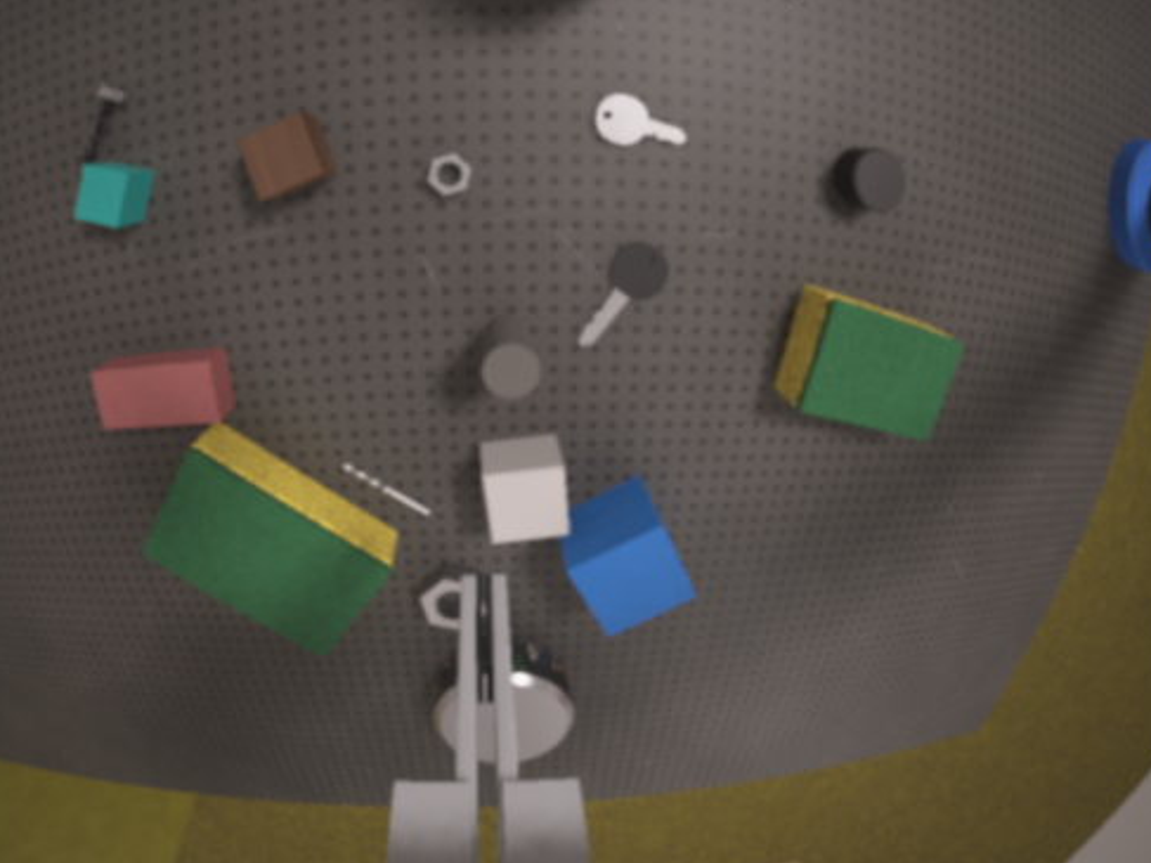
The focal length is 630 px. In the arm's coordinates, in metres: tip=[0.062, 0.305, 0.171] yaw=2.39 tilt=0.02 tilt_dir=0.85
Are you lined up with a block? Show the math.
Block: at (525, 488)
Spot straight below the gripper: (481, 400)
Gap right in the picture ≈ 0.019 m
Gap up in the picture ≈ -0.028 m
Picture right, in the arm's axes = (cos(yaw), sin(yaw)) = (cos(2.39), sin(2.39)) = (-0.731, 0.683)
Picture up, in the arm's axes = (-sin(yaw), cos(yaw)) = (-0.683, -0.731)
Move = gap right * picture right + gap up * picture up = 0.019 * (-0.731, 0.683) + (-0.028) * (-0.683, -0.731) = (0.005, 0.033) m
Goal = tip + move = (0.062, 0.305) + (0.005, 0.033) = (0.067, 0.338) m
Distance to move = sqrt(0.005^2 + 0.033^2) = 0.033 m
Lined up (within 0.02 m)? 0.033 >= 0.02, so no
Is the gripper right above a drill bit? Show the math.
Drill bit: at (388, 490)
Spot straight below the gripper: (481, 400)
Gap right in the picture ≈ -0.048 m
Gap up in the picture ≈ -0.047 m
Picture right, in the arm's axes = (cos(yaw), sin(yaw)) = (cos(2.39), sin(2.39)) = (-0.731, 0.683)
Picture up, in the arm's axes = (-sin(yaw), cos(yaw)) = (-0.683, -0.731)
Move = gap right * picture right + gap up * picture up = -0.048 * (-0.731, 0.683) + (-0.047) * (-0.683, -0.731) = (0.067, 0.002) m
Goal = tip + move = (0.062, 0.305) + (0.067, 0.002) = (0.129, 0.307) m
Distance to move = sqrt(0.067^2 + 0.002^2) = 0.067 m
Lined up (within 0.02 m)? 0.067 >= 0.02, so no
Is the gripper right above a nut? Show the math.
Nut: at (440, 582)
Spot straight below the gripper: (481, 400)
Gap right in the picture ≈ -0.022 m
Gap up in the picture ≈ -0.095 m
Picture right, in the arm's axes = (cos(yaw), sin(yaw)) = (cos(2.39), sin(2.39)) = (-0.731, 0.683)
Picture up, in the arm's axes = (-sin(yaw), cos(yaw)) = (-0.683, -0.731)
Move = gap right * picture right + gap up * picture up = -0.022 * (-0.731, 0.683) + (-0.095) * (-0.683, -0.731) = (0.081, 0.054) m
Goal = tip + move = (0.062, 0.305) + (0.081, 0.054) = (0.143, 0.359) m
Distance to move = sqrt(0.081^2 + 0.054^2) = 0.097 m
Lined up (within 0.02 m)? 0.097 >= 0.02, so no
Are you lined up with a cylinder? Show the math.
Cylinder: at (509, 358)
Spot straight below the gripper: (481, 400)
Gap right in the picture ≈ 0.011 m
Gap up in the picture ≈ 0.036 m
Picture right, in the arm's axes = (cos(yaw), sin(yaw)) = (cos(2.39), sin(2.39)) = (-0.731, 0.683)
Picture up, in the arm's axes = (-sin(yaw), cos(yaw)) = (-0.683, -0.731)
Move = gap right * picture right + gap up * picture up = 0.011 * (-0.731, 0.683) + 0.036 * (-0.683, -0.731) = (-0.033, -0.019) m
Goal = tip + move = (0.062, 0.305) + (-0.033, -0.019) = (0.029, 0.286) m
Distance to move = sqrt((-0.033)^2 + (-0.019)^2) = 0.038 m
Lined up (within 0.02 m)? 0.038 >= 0.02, so no
